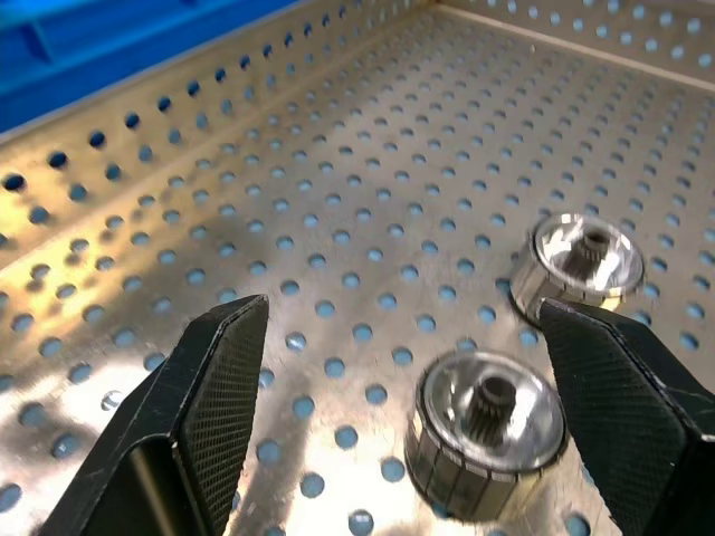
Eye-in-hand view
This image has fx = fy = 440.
Would you say the metal roller at (487, 429) is wider than 0.03 metres? (yes/no) Yes
How far does the metal roller at (487, 429) lie from the point of view of this shot? Answer in m. Digits only. 0.102
